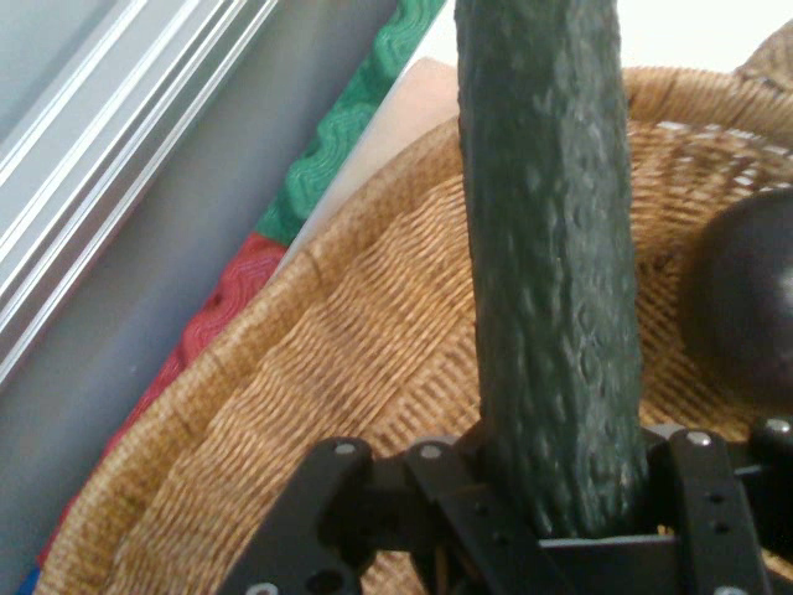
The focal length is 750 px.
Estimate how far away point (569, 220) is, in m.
0.130
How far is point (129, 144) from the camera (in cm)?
46.2
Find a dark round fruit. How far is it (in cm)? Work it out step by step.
Position in the image: (736, 282)
Opposite edges: (736, 203), (736, 388)
Apparent size = 388 - 203 = 185 px
Physical size ≈ 6.5 cm
Depth = focal length × physical size / apparent size = 750 × 6.5 / 185 = 26.4 cm
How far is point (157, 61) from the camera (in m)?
0.469
